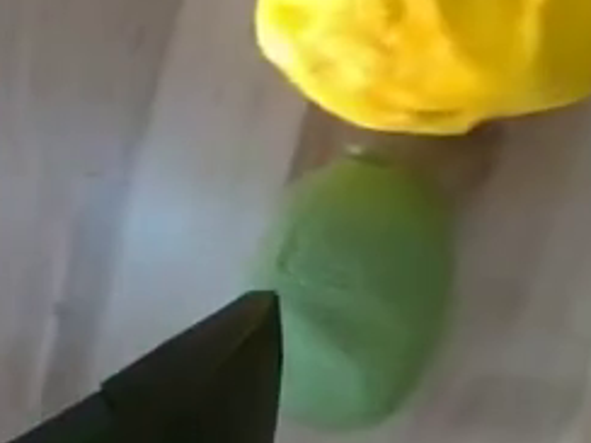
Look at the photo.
1. does the green fruit seen at 357,318 sit further than 7 inches away from the lens
It may not be in the frame, in which case answer "missing".
No
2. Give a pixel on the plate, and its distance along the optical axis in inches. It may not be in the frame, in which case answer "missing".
missing
3. Camera distance of the spot at pixel 366,383 in inches? Number only.
5.8
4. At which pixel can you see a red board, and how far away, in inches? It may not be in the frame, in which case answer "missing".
missing
5. Can you tell me whether the spot at pixel 502,15 or the spot at pixel 59,262 is closer to the camera?
spot at pixel 502,15
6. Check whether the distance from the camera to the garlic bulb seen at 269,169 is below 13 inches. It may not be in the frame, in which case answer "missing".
missing
